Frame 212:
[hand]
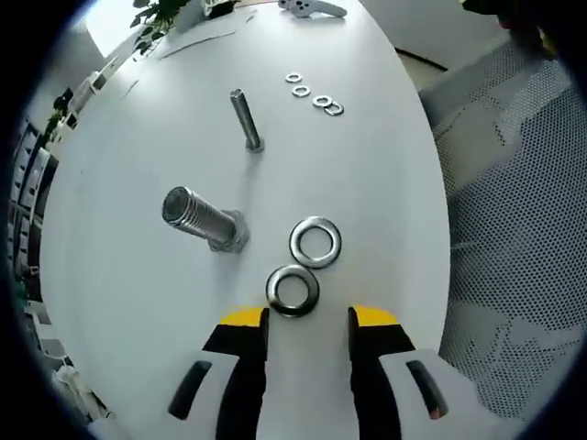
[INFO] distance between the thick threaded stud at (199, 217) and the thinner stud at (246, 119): 3 inches
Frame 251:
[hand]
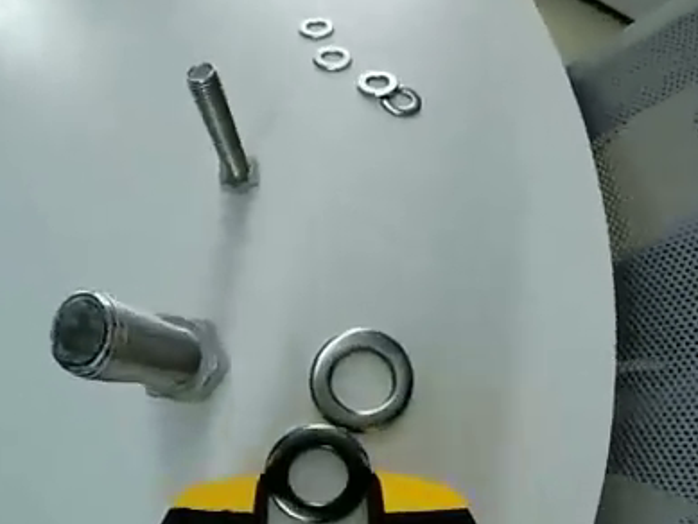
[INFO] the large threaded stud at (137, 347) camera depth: 3 inches
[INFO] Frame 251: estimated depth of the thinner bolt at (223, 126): 5 inches
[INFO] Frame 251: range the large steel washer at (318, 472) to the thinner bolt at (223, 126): 5 inches
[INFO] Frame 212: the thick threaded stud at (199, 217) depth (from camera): 3 inches
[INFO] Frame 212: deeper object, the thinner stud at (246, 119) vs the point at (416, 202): the point at (416, 202)
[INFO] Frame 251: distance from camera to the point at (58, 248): 5 inches
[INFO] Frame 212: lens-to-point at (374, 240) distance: 5 inches
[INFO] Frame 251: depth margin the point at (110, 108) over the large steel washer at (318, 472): 2 inches
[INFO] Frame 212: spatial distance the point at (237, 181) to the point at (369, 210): 4 inches
